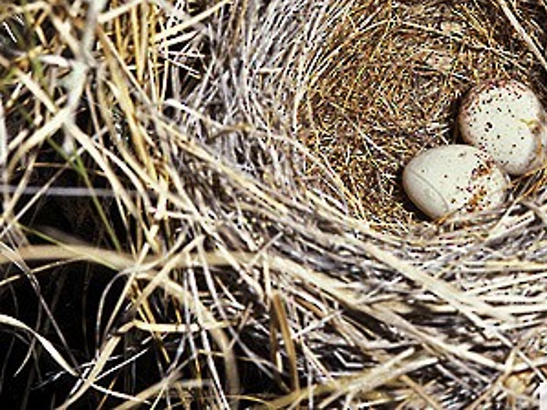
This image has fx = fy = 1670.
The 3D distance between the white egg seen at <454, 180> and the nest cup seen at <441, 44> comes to four centimetres.
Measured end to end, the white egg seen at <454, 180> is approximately two centimetres.
